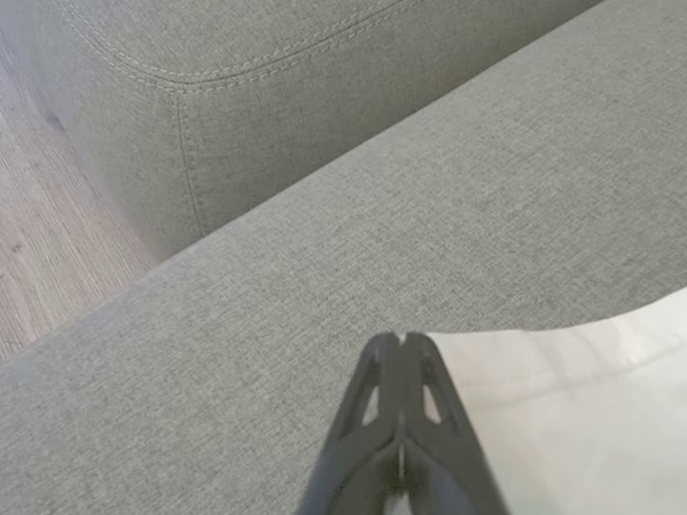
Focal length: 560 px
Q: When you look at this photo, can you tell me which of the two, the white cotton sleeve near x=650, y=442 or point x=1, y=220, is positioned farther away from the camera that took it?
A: Point x=1, y=220
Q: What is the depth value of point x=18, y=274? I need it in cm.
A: 65.5 cm
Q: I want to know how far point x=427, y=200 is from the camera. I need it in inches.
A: 8.9 in
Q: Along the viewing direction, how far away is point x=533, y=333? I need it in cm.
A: 17.8 cm
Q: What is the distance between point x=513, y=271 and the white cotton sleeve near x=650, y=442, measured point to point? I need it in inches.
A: 2.8 in
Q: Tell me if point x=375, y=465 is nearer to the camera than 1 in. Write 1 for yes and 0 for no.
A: 0
